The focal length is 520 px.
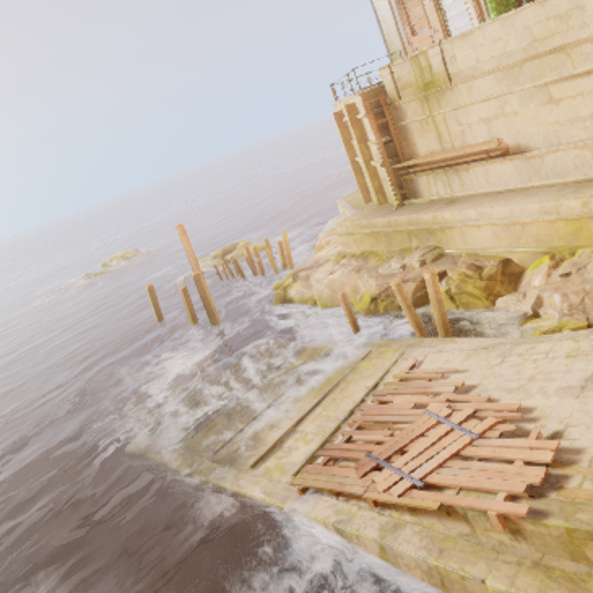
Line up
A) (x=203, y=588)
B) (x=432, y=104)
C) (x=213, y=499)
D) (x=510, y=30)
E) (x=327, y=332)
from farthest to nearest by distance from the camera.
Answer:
(x=327, y=332), (x=432, y=104), (x=510, y=30), (x=213, y=499), (x=203, y=588)

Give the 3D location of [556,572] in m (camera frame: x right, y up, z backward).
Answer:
(3.58, -3.77, -8.48)

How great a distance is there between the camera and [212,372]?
68.8 feet

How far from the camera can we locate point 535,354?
13.1 m

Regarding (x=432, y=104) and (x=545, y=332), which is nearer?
(x=545, y=332)

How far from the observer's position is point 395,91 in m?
20.3

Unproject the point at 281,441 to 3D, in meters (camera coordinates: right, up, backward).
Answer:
(-0.48, -3.69, -14.55)

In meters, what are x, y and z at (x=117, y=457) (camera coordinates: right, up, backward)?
(-6.40, -5.53, -18.84)

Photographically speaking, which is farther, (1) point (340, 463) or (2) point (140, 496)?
(2) point (140, 496)

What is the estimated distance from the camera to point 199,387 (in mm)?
20489

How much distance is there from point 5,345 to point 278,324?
2964cm

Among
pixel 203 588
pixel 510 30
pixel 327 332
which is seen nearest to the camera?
pixel 203 588

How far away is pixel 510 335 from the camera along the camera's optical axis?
1635cm

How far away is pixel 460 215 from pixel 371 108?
6.11 m

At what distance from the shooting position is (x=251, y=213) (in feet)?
215

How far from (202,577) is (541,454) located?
7630 mm

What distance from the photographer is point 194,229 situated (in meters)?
70.4

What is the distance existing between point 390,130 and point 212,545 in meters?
16.1

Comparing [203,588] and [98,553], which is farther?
[98,553]

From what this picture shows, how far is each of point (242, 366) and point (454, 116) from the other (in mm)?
12251

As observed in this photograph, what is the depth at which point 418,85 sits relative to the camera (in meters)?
19.6

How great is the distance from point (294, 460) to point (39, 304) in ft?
171

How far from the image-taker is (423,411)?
489 inches
